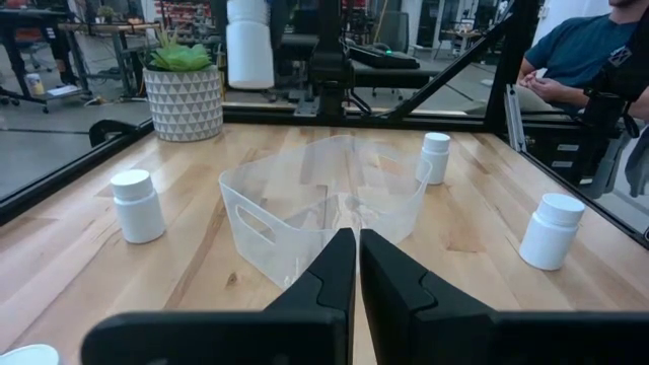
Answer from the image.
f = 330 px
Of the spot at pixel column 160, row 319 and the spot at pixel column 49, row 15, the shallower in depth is the spot at pixel column 160, row 319.
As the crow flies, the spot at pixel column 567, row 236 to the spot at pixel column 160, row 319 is 0.379 m.
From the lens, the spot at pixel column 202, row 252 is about 0.342 m away.
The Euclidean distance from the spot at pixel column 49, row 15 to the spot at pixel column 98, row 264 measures 4.198 m.
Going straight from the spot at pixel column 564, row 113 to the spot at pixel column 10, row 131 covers 3.821 m.
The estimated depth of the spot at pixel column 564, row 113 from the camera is 0.793 m.
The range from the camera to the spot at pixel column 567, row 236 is 0.316 m.
